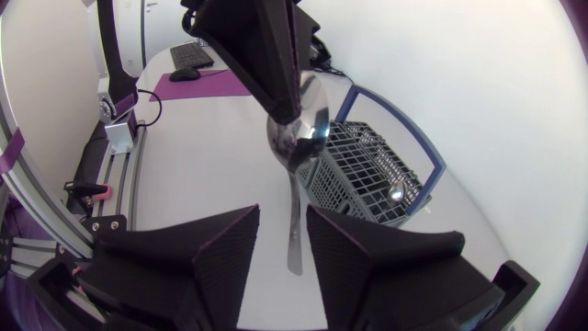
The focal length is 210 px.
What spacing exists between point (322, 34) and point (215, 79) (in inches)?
31.68

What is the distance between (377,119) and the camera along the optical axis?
719mm

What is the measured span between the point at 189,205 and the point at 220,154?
14.2 cm

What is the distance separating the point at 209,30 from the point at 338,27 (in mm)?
1167

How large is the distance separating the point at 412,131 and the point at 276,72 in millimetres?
230

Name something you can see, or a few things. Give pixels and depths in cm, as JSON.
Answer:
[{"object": "basket", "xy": [368, 170], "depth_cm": 30.9}, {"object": "spoon", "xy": [296, 138], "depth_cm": 9.0}]

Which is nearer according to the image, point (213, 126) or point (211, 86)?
point (213, 126)

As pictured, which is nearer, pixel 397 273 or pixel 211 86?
pixel 397 273

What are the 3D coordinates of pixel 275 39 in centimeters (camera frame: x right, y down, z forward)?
(-0.4, -4.8, 7.8)

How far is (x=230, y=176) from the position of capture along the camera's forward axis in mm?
402

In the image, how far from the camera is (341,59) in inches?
41.14

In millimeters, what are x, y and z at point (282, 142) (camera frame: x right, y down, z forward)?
(-1, -6, 93)

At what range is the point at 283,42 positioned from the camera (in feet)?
0.27

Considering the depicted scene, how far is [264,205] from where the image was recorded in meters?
0.37

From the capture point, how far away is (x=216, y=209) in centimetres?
34.2

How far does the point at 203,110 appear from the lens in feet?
1.84

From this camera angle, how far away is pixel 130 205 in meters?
0.27

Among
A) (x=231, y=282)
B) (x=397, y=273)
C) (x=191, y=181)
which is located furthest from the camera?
(x=191, y=181)
